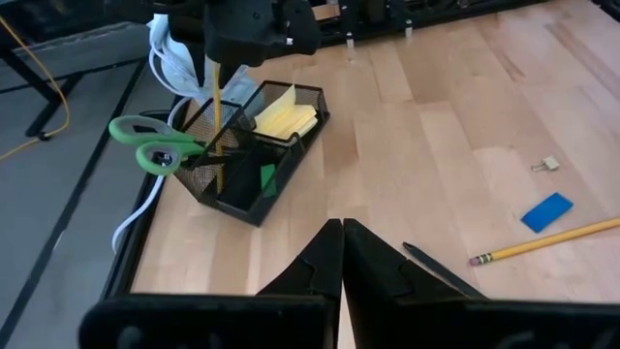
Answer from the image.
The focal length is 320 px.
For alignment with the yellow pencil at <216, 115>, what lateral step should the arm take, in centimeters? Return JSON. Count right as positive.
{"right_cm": -12.8}

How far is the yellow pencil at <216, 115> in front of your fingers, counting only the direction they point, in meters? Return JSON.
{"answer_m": 0.286}

